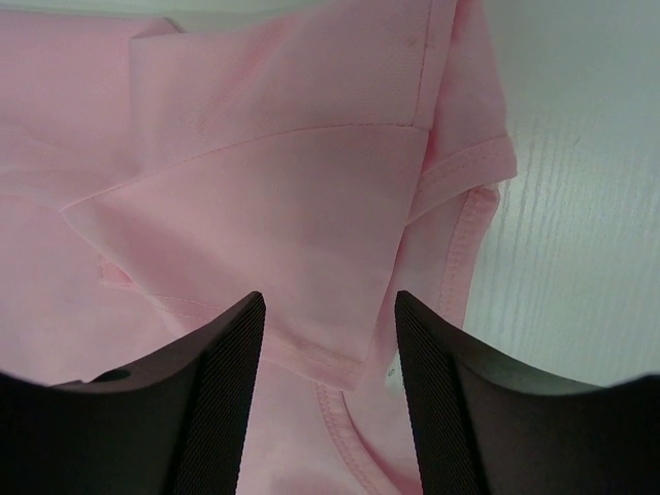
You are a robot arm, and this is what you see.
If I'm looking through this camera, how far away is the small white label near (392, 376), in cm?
19.6 cm
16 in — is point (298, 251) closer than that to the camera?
yep
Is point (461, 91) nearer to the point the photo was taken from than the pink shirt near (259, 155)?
yep
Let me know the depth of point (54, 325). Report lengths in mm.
244 mm
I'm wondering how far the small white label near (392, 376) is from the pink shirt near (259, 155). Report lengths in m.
0.121 m
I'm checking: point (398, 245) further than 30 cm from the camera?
nope
